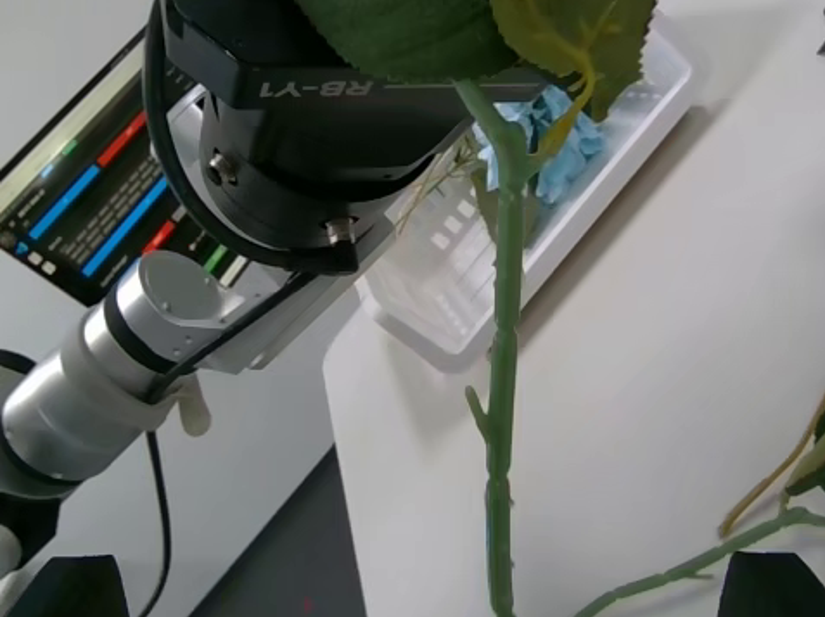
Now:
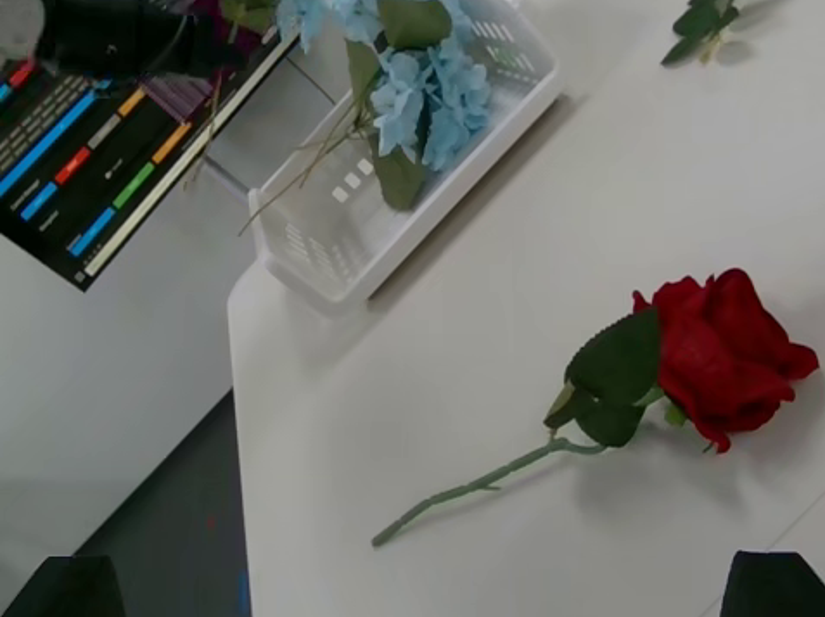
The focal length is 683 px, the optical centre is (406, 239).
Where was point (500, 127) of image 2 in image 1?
[626, 147]
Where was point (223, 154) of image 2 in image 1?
hidden
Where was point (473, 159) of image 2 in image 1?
[599, 183]
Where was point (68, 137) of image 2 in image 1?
[154, 211]
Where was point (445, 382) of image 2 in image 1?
[604, 441]
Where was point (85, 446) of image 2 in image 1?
[177, 525]
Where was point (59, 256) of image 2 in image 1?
hidden
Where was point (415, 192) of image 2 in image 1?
[530, 229]
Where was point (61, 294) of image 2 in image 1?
hidden
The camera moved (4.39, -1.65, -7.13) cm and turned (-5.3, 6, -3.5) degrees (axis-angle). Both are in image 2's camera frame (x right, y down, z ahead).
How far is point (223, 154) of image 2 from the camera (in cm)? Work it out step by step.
In image 1: hidden, so can't triangulate
Depth: about 231.7 cm
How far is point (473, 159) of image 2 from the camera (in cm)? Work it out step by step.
In image 1: (599, 183)
Lens distortion: small
With the camera's turn undone = (599, 183) rotated by (5.3, -6, 3.5) degrees = (530, 130)
Disparity in x = 530 - 473 = 57 px
Pixels from centre = 530 - 406 = 124 px
Depth = (focal length * move right - pixels from centre * move ahead) / disparity = (683 * 4.39 - 124 * (-7.13)) / 57 = (2998.37 - (-884.12)) / 57 = 3882.49 / 57 = 68.1 cm
